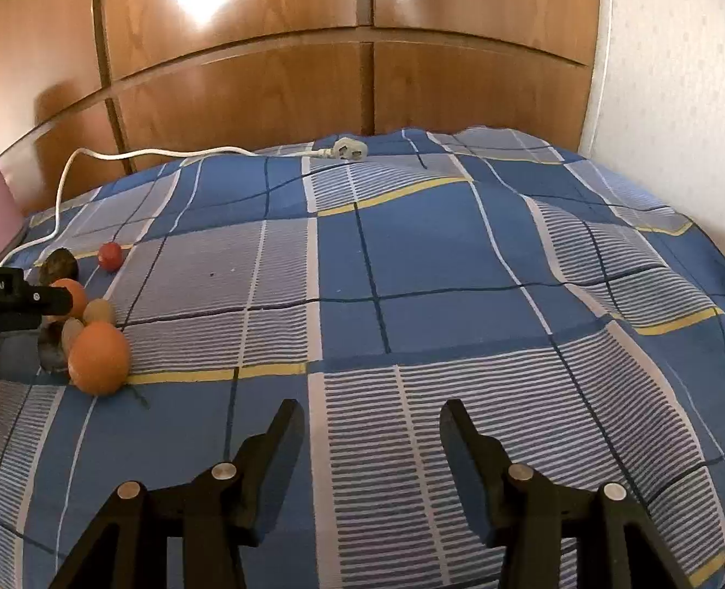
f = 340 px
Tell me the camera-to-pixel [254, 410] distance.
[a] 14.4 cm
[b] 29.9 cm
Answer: [a]
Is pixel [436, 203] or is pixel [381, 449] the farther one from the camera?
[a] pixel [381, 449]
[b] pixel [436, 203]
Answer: [b]
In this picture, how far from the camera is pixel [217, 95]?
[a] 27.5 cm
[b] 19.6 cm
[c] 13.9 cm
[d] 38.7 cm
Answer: [d]
